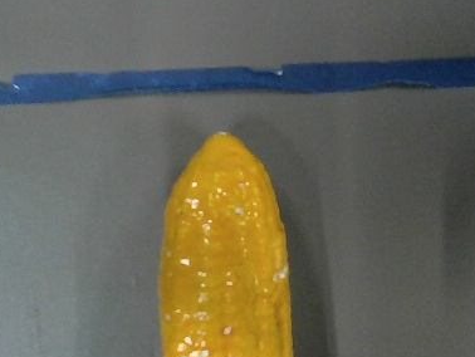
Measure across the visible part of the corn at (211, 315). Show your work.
True size ≈ 3.8 cm
Edges: (161, 316), (290, 314)
Apparent size = √((290 − 161)² + (316 − 314)²) = 129 px
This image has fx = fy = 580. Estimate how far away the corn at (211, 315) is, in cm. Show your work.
Depth = focal length × true size / apparent size = 580 × 3.8 / 129 = 17.1 cm
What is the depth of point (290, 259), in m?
0.199
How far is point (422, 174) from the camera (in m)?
0.196
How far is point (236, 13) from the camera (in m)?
0.190
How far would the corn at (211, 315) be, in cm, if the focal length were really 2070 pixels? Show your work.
Depth = focal length × true size / apparent size = 2070 × 3.8 / 129 = 61.0 cm
